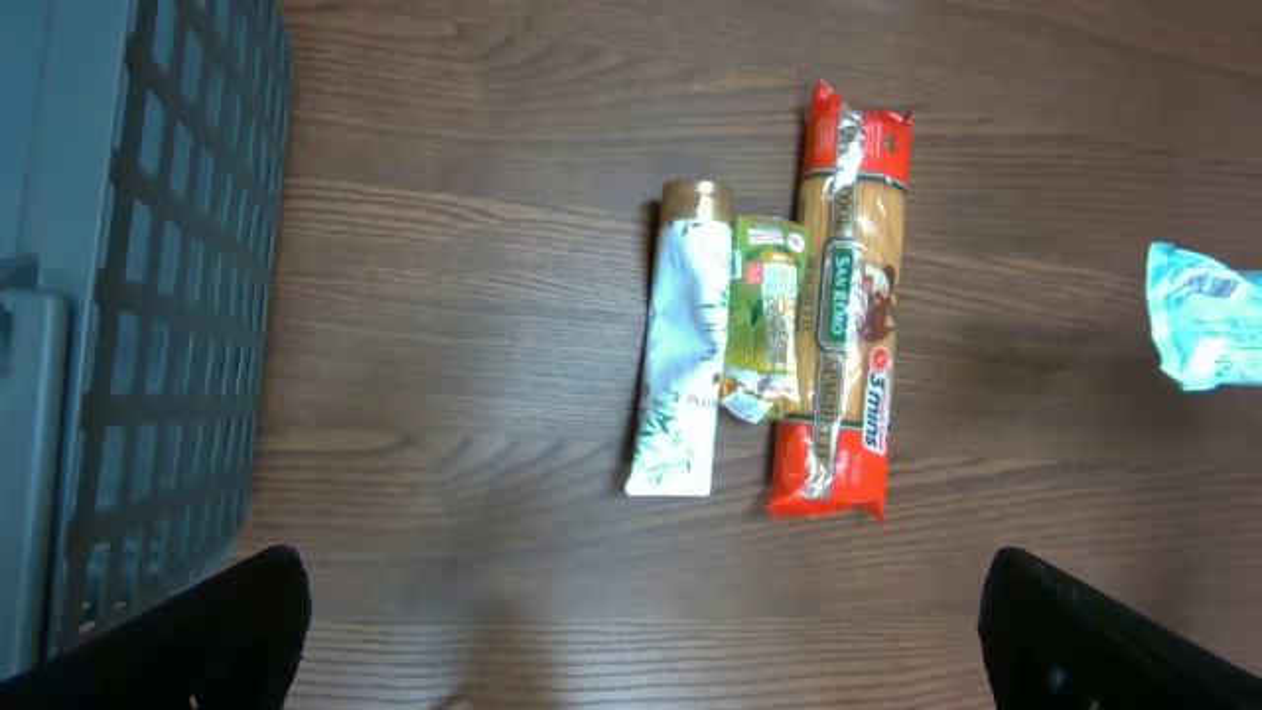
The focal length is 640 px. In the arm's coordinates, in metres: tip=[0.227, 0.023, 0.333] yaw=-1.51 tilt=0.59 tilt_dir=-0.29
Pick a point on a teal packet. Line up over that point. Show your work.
Teal packet: pixel (1203, 294)
Where the gripper would land: (515, 453)
Error right in the picture: about 0.343 m
Error up in the picture: about 0.091 m
Picture right, in the arm's axes = (cos(yaw), sin(yaw)) = (cos(-1.51), sin(-1.51)) = (0.061, -0.998)
Picture up, in the arm's axes = (-sin(yaw), cos(yaw)) = (0.998, 0.061)
Move = error right * picture right + error up * picture up = 0.343 * (0.061, -0.998) + 0.091 * (0.998, 0.061) = (0.112, -0.337) m
Goal = tip + move = (0.227, 0.023) + (0.112, -0.337) = (0.339, -0.314) m
Distance to move = sqrt(0.112^2 + (-0.337)^2) = 0.355 m
Already lined up (within 0.02 m)? 0.355 >= 0.02, so no
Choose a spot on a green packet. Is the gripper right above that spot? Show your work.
Green packet: pixel (760, 395)
Where the gripper would land: (515, 453)
Error right in the picture: about 0.158 m
Error up in the picture: about 0.039 m
Picture right, in the arm's axes = (cos(yaw), sin(yaw)) = (cos(-1.51), sin(-1.51)) = (0.061, -0.998)
Picture up, in the arm's axes = (-sin(yaw), cos(yaw)) = (0.998, 0.061)
Move = error right * picture right + error up * picture up = 0.158 * (0.061, -0.998) + 0.039 * (0.998, 0.061) = (0.049, -0.155) m
Goal = tip + move = (0.227, 0.023) + (0.049, -0.155) = (0.276, -0.132) m
Distance to move = sqrt(0.049^2 + (-0.155)^2) = 0.163 m
Lined up (within 0.02 m)? 0.163 >= 0.02, so no
